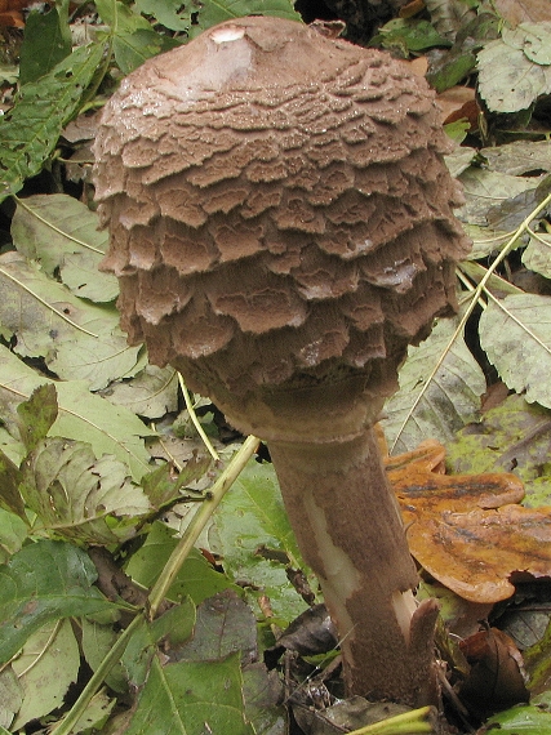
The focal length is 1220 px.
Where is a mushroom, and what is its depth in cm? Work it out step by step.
Location: (292, 285)
Opposite edges: (230, 22), (395, 698)
Size in pixels = √((395 - 230)² + (698 - 22)²) = 696 px
Physical size ≈ 12.7 cm
Depth = focal length · physical size / size in pixels = 1220 · 12.7 / 696 = 22.3 cm
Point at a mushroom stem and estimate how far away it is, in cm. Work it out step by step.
Location: (360, 565)
Opposite edges: (316, 444), (412, 704)
Size in pixels = √((412 - 316)² + (704 - 444)²) = 277 px
Physical size ≈ 6.0 cm
Depth = focal length · physical size / size in pixels = 1220 · 6.0 / 277 = 26.4 cm
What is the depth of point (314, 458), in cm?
25.5
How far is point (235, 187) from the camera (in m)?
0.214
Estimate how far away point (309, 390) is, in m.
0.236
